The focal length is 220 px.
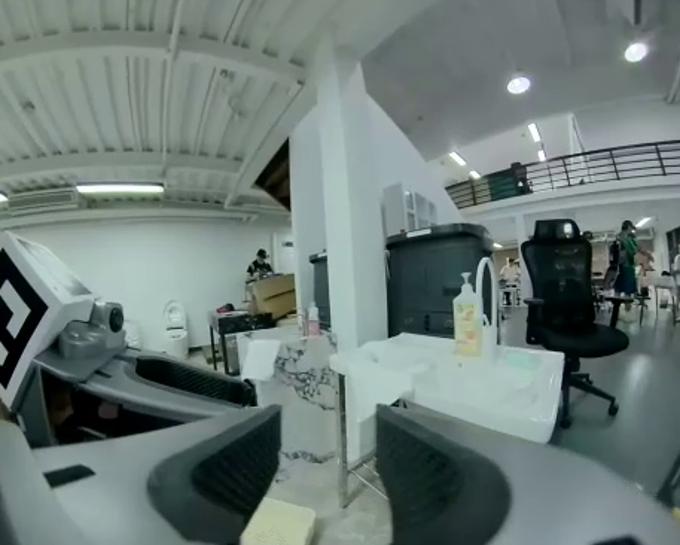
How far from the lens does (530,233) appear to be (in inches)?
181.71

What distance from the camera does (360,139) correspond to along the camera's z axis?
1.225 m

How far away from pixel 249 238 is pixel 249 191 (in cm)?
131.6

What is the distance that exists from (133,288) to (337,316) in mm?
3824

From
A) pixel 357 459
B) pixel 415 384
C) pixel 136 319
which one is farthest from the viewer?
pixel 136 319

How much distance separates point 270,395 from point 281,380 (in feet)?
0.301

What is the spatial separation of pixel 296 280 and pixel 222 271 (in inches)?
105.51

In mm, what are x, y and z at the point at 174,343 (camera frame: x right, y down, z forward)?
(-2670, 1094, 2990)

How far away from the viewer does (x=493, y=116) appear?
4414mm

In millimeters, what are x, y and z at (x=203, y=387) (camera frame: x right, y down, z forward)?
(-115, 95, 154)

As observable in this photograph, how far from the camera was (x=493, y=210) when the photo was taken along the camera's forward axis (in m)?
5.380

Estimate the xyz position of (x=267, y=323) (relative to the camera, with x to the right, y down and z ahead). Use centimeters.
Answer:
(-66.7, 46.5, 195.4)

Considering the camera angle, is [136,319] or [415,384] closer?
[415,384]

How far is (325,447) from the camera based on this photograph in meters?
1.085

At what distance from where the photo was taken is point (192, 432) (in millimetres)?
54

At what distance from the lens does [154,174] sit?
2.425 m

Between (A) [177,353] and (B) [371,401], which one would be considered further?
(A) [177,353]

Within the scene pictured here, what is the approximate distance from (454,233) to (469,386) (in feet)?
2.426

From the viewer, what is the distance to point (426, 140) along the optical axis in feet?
18.076

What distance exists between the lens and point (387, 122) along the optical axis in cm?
312.7

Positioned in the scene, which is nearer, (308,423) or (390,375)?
(390,375)

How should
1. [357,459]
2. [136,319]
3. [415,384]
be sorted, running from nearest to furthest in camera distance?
[415,384] → [357,459] → [136,319]

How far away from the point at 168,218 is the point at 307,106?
3228 millimetres
